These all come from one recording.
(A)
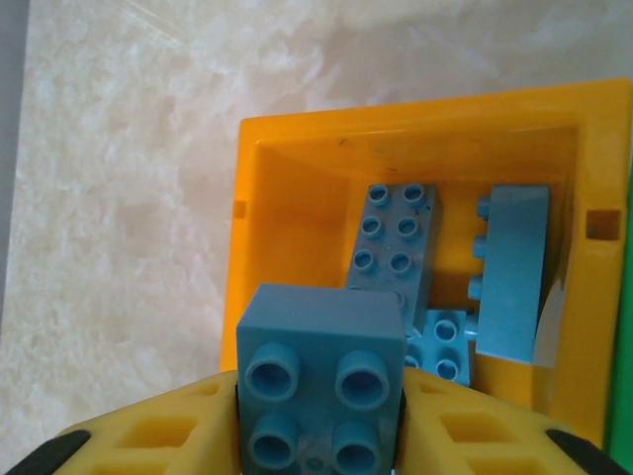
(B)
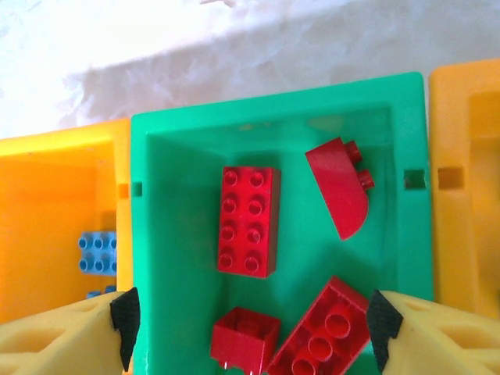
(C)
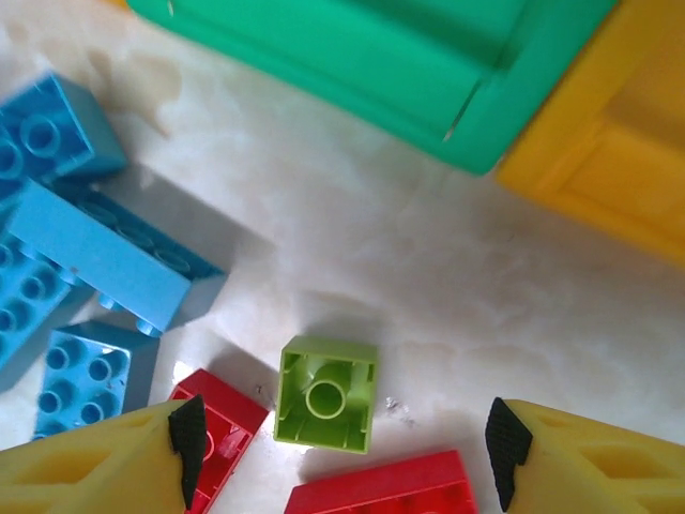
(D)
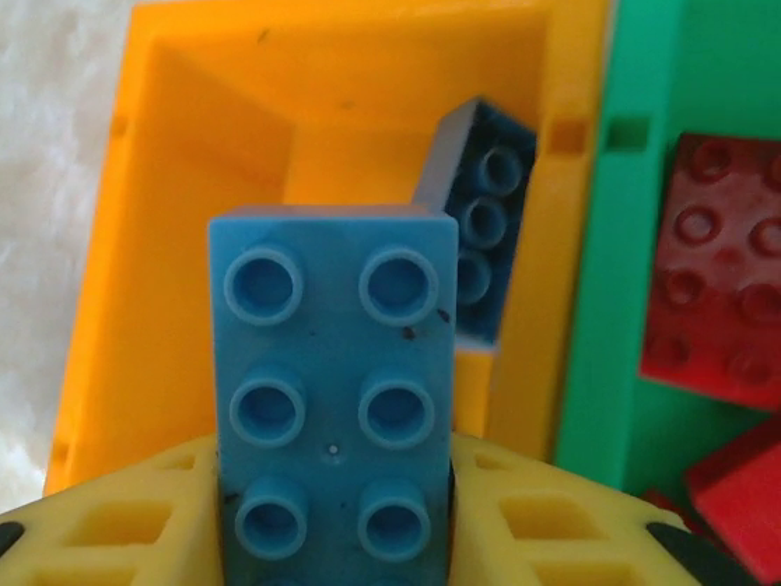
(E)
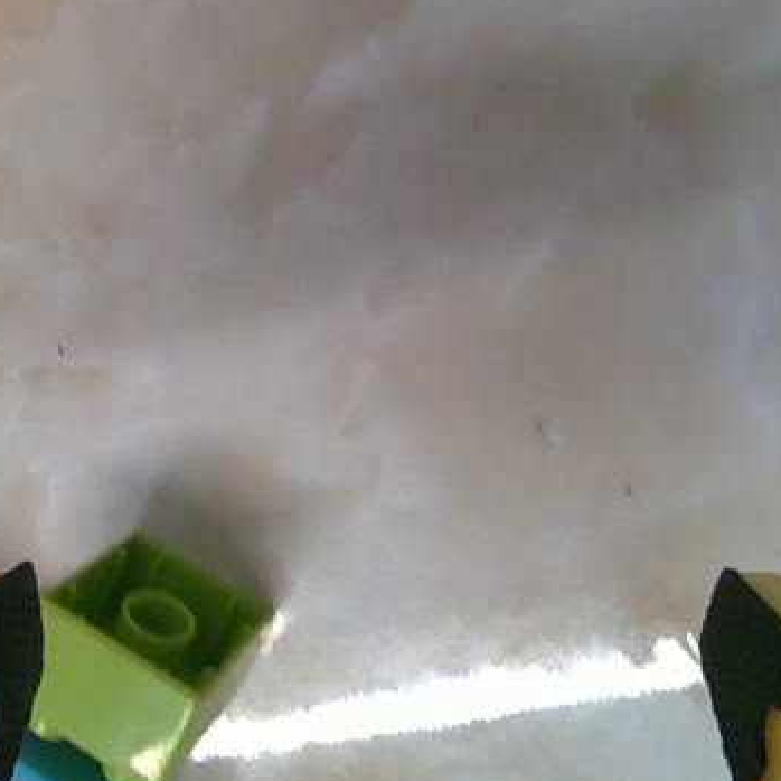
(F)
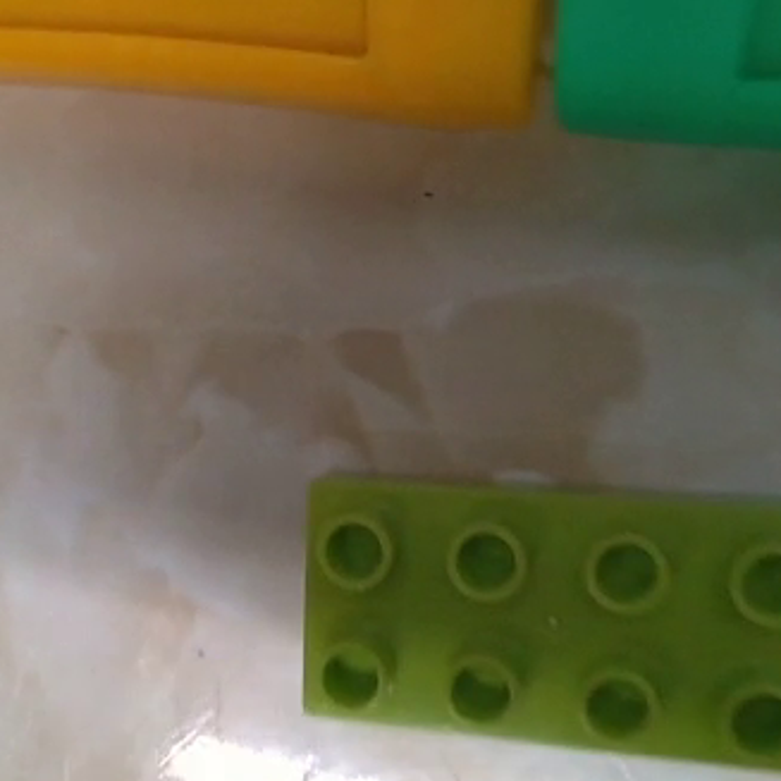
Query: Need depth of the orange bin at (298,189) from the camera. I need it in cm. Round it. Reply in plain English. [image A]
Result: Close to 17 cm.
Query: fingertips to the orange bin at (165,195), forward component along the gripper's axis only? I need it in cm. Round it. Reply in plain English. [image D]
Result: 8 cm in the pointing direction.
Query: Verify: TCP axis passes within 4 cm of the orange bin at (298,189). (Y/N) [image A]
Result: Y
